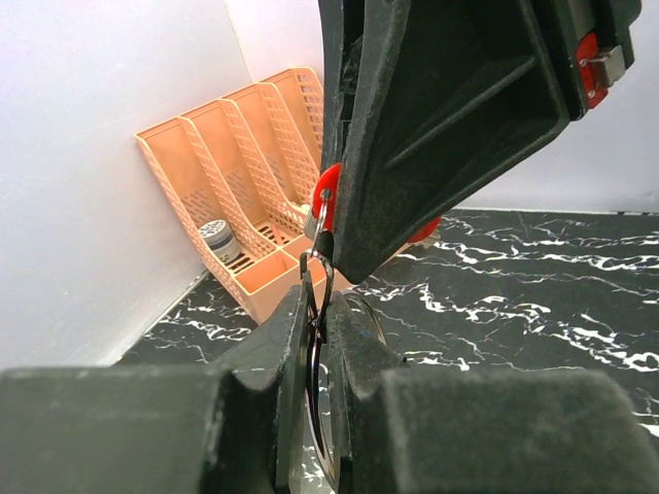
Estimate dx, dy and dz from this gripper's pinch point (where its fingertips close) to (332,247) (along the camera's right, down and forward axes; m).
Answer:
(0.005, -0.020, -0.020)

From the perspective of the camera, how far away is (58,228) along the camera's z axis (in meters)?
0.590

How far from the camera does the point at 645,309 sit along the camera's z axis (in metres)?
0.447

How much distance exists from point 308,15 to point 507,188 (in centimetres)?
46.1

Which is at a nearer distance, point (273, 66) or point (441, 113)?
point (441, 113)

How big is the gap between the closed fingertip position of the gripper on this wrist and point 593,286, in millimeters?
482

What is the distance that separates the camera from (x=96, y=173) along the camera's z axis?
0.628 metres

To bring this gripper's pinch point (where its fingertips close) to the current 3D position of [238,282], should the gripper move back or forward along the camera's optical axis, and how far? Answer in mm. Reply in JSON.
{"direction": "forward", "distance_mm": 412}

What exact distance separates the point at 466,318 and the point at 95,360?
56.9 cm

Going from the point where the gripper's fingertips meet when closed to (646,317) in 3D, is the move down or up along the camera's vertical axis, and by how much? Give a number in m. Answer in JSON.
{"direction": "down", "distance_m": 0.055}

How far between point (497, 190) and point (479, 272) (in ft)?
0.707

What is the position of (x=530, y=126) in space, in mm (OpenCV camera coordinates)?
(62, -37, 120)

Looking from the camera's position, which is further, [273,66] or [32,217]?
[273,66]

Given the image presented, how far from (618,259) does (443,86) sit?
537 millimetres

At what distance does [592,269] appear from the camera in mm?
517

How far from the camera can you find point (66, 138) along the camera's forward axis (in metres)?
0.589

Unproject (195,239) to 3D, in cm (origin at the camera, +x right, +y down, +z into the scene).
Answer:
(-23.1, -1.9, 73.3)

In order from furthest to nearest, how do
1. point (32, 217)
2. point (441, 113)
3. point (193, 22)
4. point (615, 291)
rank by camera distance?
point (193, 22) > point (32, 217) > point (615, 291) > point (441, 113)

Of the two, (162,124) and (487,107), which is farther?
(162,124)

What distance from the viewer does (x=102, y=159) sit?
634 mm

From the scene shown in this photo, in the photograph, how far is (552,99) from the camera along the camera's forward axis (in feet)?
0.365

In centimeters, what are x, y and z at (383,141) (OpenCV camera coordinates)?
(1.7, -3.0, 11.3)

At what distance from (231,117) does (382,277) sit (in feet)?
1.288

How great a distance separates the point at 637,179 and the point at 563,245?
164mm

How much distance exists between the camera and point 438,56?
10.8 cm

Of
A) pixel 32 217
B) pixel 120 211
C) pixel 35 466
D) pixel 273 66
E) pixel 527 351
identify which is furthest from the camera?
pixel 273 66

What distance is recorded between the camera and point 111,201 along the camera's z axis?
25.64 inches
